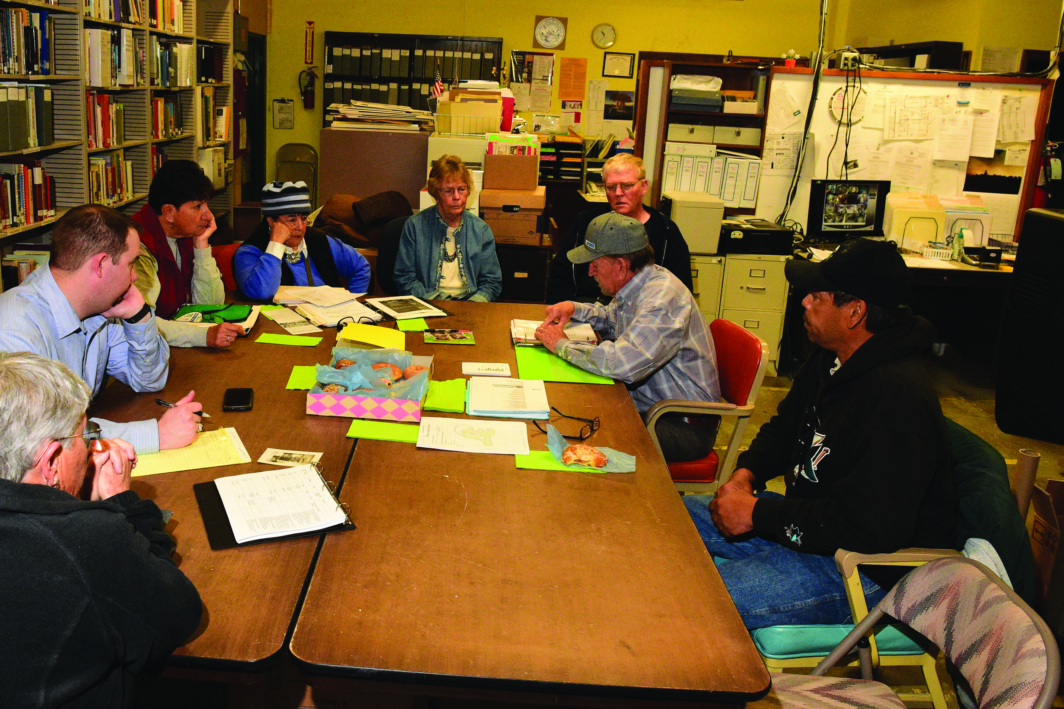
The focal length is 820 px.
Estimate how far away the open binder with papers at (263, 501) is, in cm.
174.1
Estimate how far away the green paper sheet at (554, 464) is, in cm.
205.7
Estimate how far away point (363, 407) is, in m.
2.279
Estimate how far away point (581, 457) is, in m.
2.051
